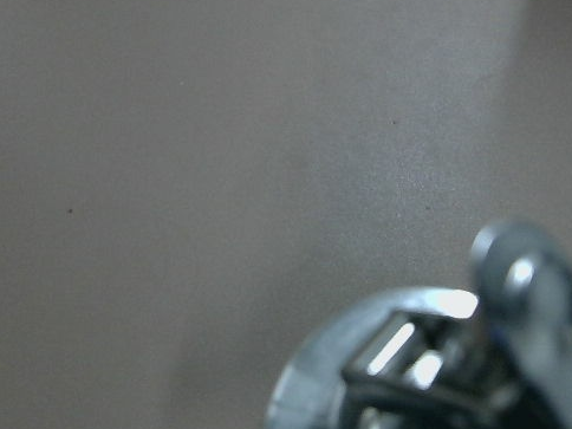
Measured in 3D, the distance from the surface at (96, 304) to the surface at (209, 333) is 5.3 cm.
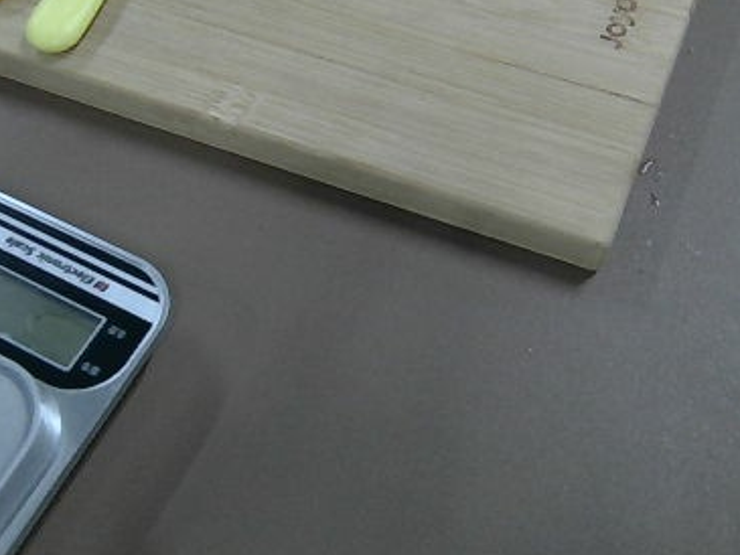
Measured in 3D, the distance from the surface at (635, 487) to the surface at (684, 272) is 8.0 cm.
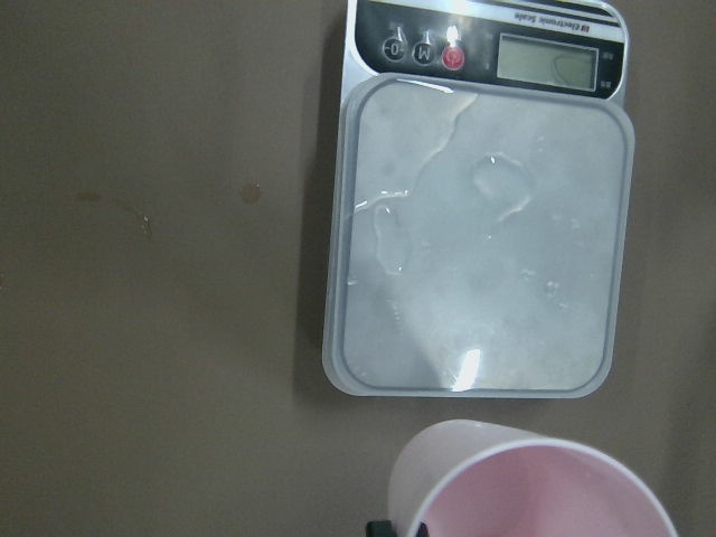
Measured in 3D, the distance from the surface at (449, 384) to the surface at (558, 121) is 13.5 cm.
